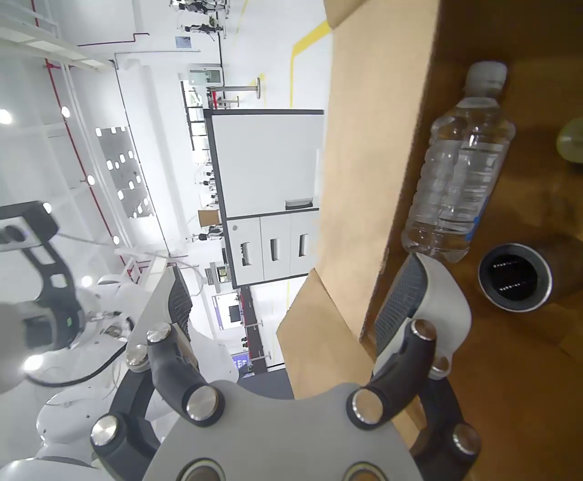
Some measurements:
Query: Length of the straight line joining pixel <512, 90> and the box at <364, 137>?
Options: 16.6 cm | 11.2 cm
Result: 16.6 cm
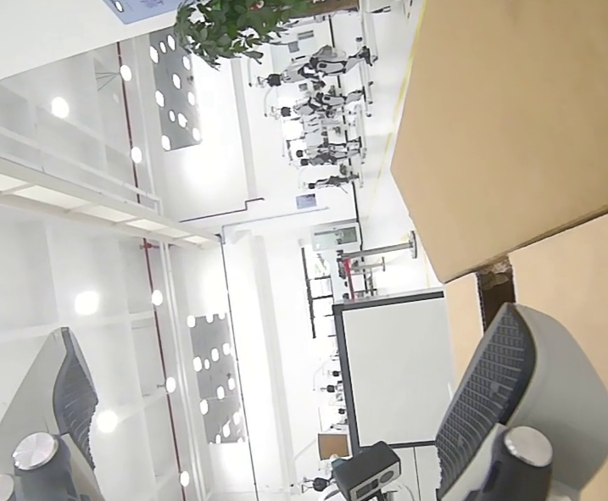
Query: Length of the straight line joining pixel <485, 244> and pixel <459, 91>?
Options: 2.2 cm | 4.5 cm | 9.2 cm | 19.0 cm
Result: 9.2 cm
